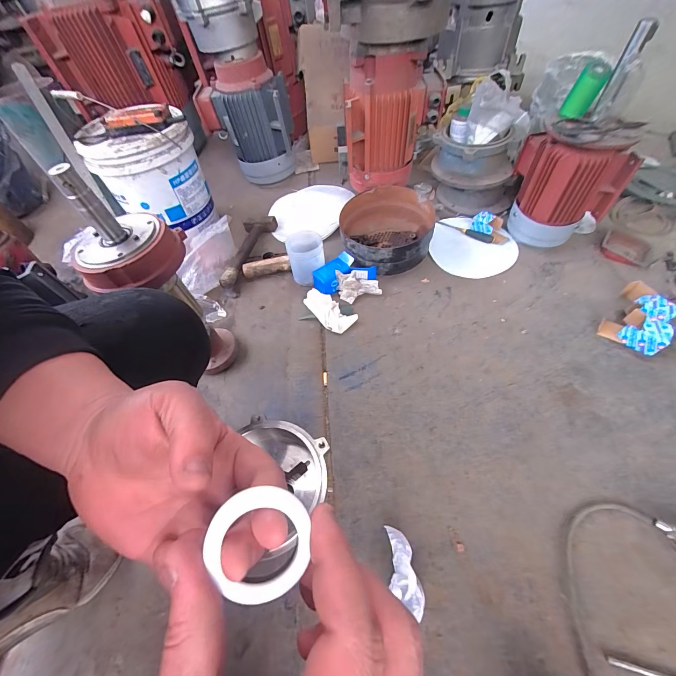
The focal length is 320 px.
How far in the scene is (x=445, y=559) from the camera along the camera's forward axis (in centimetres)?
50.8

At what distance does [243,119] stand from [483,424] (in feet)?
3.58

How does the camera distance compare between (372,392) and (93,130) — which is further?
(93,130)

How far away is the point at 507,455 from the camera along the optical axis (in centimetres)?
59.5

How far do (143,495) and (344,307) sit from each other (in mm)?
646

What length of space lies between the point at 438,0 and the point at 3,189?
1.56 meters

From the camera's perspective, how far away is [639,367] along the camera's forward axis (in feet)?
2.22

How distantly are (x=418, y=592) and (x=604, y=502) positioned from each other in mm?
353

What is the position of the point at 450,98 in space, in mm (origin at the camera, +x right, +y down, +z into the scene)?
(439, -937, 1238)

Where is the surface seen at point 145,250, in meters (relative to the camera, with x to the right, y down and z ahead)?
(-0.292, -0.133, 0.481)

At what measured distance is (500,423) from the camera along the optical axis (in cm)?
63.0

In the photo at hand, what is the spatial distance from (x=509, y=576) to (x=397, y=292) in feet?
2.01

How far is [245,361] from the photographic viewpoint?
754mm

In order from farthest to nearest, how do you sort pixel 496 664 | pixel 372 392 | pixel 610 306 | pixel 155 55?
pixel 155 55 → pixel 610 306 → pixel 372 392 → pixel 496 664

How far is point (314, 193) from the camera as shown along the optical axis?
1115 mm

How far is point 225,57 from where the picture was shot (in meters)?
0.90

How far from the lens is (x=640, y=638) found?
0.44m

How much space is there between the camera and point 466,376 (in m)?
0.69

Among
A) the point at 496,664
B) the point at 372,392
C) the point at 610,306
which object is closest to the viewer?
the point at 496,664

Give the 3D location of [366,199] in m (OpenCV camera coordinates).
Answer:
(0.085, -0.407, 0.933)

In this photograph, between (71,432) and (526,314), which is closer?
(71,432)

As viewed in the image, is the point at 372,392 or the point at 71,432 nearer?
the point at 71,432

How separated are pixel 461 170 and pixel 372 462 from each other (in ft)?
2.74
